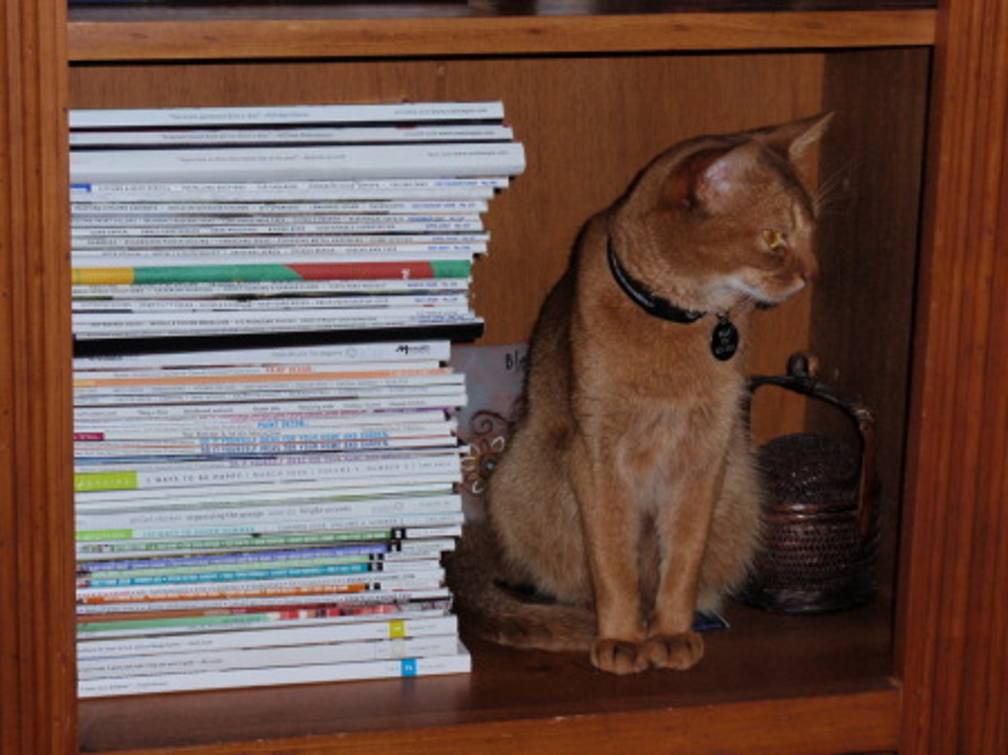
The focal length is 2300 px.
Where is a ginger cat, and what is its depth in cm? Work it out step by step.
Location: (641, 411)
Edges: (561, 648), (744, 133)
Size in the image = sqrt((744 - 561)^2 + (648 - 133)^2) = 547 px
True size ≈ 39.6 cm
Distance = focal length * true size / size in the image = 2300 * 39.6 / 547 = 166.5 cm
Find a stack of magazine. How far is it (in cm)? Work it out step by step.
Location: (269, 390)
Edges: (238, 686), (301, 108)
Size in the image = sqrt((301 - 238)^2 + (686 - 108)^2) = 581 px
True size ≈ 38.9 cm
Distance = focal length * true size / size in the image = 2300 * 38.9 / 581 = 154.0 cm
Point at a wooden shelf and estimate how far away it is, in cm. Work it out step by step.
Location: (473, 32)
Edges: (70, 39), (930, 32)
Size in the image = sqrt((930 - 70)^2 + (39 - 32)^2) = 860 px
True size ≈ 52.9 cm
Distance = focal length * true size / size in the image = 2300 * 52.9 / 860 = 141.5 cm
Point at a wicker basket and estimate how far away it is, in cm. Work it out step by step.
Location: (816, 511)
Edges: (807, 359), (814, 612)
Size in the image = sqrt((814 - 807)^2 + (612 - 359)^2) = 253 px
True size ≈ 18.9 cm
Distance = focal length * true size / size in the image = 2300 * 18.9 / 253 = 171.8 cm
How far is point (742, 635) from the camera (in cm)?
166.8
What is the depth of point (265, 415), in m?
1.541
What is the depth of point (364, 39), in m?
1.402
